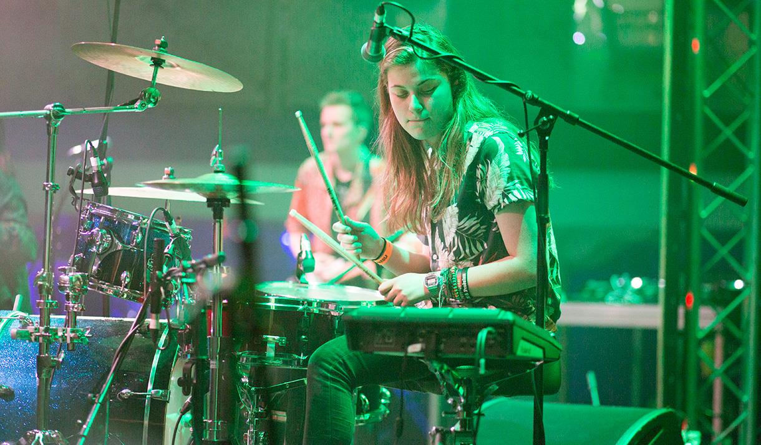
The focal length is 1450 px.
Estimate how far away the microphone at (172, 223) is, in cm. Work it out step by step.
Opposite edges: (164, 208), (176, 235)
Physical size parallel to the image plane ≈ 10.0 cm
Apparent size = √((176 − 164)² + (235 − 208)²) = 30 px
Depth = focal length × physical size / apparent size = 1450 × 10.0 / 30 = 483.3 cm
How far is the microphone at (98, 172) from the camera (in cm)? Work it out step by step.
Opposite edges: (97, 148), (100, 198)
Physical size parallel to the image plane ≈ 16.7 cm
Apparent size = √((100 − 97)² + (198 − 148)²) = 50 px
Depth = focal length × physical size / apparent size = 1450 × 16.7 / 50 = 484.3 cm
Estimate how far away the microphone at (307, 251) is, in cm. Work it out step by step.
Opposite edges: (302, 233), (312, 272)
Physical size parallel to the image plane ≈ 13.7 cm
Apparent size = √((312 − 302)² + (272 − 233)²) = 40 px
Depth = focal length × physical size / apparent size = 1450 × 13.7 / 40 = 496.6 cm
